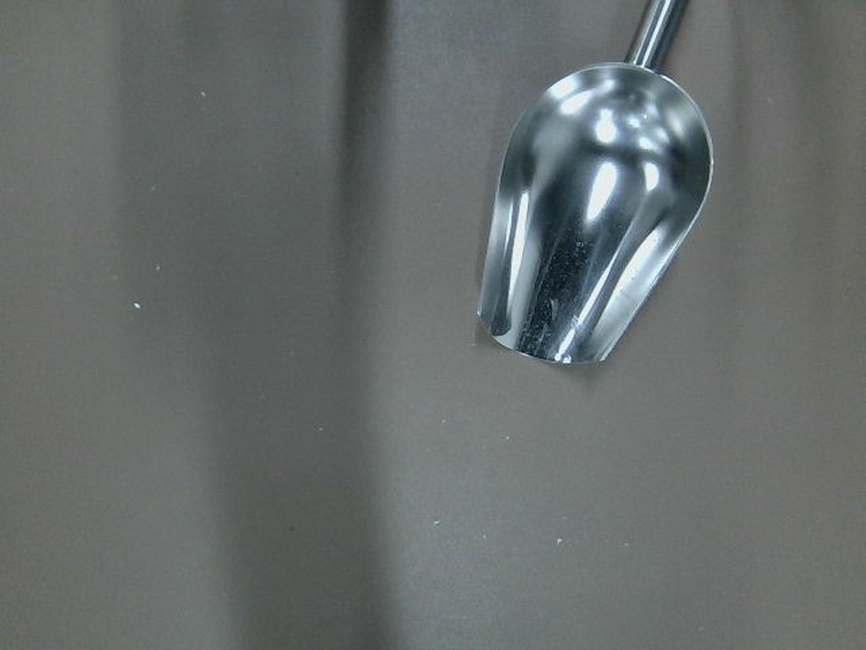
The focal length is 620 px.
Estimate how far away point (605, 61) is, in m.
0.33
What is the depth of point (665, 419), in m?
0.34
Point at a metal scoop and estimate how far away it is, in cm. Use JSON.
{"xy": [609, 163], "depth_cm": 30.3}
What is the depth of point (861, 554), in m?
0.34
